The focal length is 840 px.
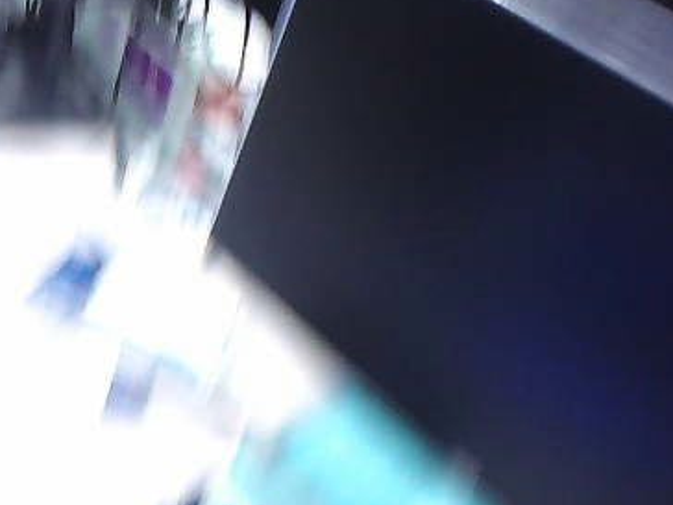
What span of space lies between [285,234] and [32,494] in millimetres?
285

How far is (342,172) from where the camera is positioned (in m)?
0.552

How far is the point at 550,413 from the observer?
496mm

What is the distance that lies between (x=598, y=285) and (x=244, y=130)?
11.16 inches

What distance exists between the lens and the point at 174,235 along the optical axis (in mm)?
973

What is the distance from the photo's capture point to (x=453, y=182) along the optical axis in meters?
0.498

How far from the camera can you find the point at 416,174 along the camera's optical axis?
515mm

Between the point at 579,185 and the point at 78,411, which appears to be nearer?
the point at 579,185

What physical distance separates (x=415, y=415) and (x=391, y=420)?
0.075 feet

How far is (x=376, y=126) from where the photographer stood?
0.526 m

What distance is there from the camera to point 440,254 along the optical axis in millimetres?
518

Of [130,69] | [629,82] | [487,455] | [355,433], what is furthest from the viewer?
[130,69]

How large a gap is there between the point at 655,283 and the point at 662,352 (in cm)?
3.6

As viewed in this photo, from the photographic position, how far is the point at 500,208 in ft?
1.583

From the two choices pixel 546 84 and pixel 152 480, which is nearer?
pixel 546 84

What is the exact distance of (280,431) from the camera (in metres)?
0.653

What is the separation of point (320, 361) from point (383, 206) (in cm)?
13.7

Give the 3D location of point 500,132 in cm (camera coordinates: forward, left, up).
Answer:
(47.1, -9.2, 6.8)

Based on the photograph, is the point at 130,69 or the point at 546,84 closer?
the point at 546,84

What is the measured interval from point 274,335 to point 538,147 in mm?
493

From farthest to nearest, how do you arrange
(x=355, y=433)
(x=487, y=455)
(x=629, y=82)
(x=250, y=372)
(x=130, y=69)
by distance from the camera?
(x=130, y=69), (x=250, y=372), (x=355, y=433), (x=487, y=455), (x=629, y=82)

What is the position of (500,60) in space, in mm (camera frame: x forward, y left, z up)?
(461, -91, 106)

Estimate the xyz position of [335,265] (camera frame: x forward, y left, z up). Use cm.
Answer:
(57.7, 0.1, -0.9)
